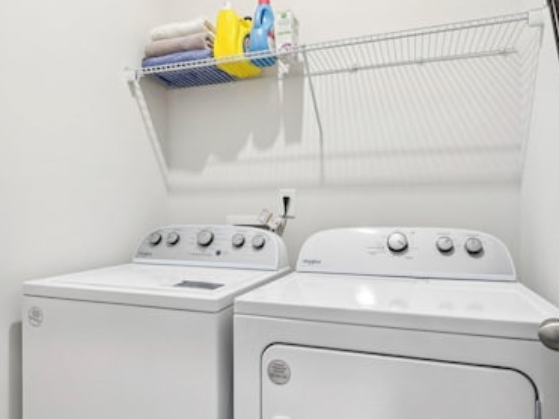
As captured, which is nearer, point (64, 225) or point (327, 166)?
point (64, 225)

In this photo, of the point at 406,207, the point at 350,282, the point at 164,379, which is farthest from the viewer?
the point at 406,207

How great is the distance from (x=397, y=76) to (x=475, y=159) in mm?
477

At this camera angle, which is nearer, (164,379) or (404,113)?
(164,379)

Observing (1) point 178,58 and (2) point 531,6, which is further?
(1) point 178,58

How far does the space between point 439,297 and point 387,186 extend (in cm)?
78

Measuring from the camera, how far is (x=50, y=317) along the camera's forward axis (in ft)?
3.93

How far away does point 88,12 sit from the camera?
1636mm

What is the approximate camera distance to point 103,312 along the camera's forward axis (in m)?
1.13

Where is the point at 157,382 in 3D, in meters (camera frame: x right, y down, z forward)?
(-0.33, 0.46, 1.05)

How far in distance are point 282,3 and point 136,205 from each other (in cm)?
116

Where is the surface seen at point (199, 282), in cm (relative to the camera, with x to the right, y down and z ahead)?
(-25, 23, 127)

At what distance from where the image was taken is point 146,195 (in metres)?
1.94

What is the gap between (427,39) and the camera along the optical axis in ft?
5.58

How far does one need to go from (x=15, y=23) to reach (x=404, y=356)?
1.53 m

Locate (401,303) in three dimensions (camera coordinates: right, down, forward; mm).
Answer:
(295, 231, 976)

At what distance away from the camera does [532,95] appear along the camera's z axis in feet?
4.77

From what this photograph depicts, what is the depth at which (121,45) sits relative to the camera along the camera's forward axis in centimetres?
182

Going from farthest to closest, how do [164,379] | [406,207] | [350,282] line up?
[406,207], [350,282], [164,379]

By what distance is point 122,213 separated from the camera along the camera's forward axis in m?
1.77

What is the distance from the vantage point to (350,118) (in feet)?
6.01

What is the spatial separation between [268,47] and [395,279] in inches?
42.3

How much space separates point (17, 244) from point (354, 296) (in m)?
1.09
